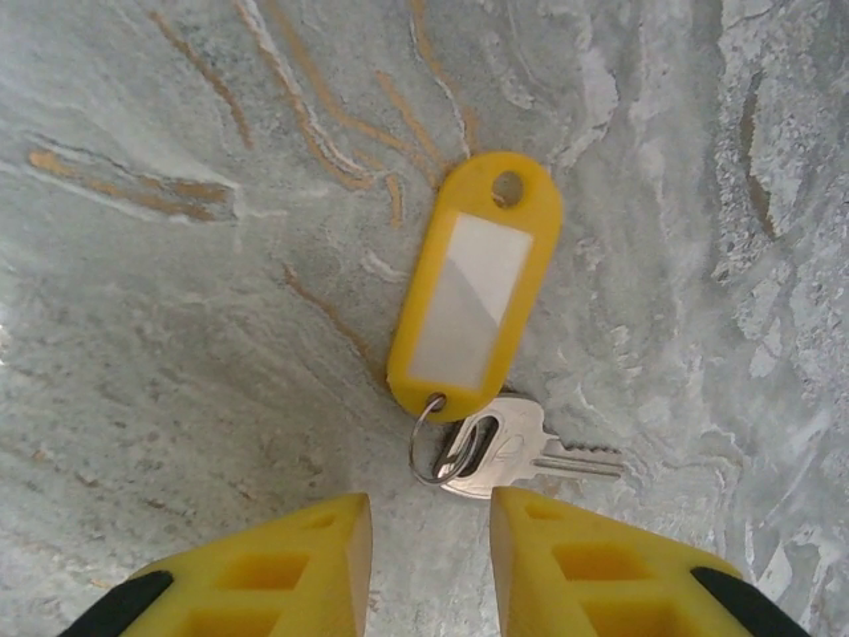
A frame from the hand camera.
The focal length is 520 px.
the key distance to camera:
4.3in
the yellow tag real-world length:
1.7in
